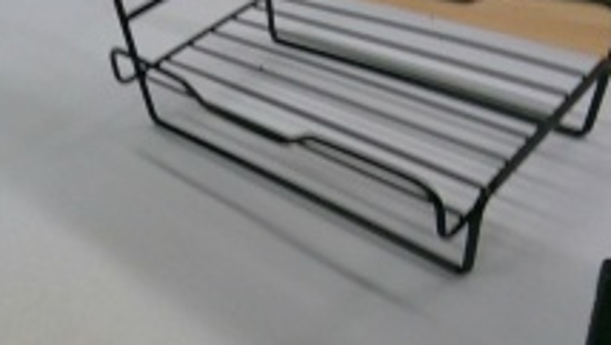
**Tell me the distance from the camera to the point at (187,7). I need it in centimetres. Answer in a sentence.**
It's about 47.3 centimetres away.

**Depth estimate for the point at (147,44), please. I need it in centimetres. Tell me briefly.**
Looks like 43.5 centimetres.

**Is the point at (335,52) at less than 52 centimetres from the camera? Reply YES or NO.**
YES

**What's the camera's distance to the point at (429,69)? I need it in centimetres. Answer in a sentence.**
The point at (429,69) sits about 37.3 centimetres away.

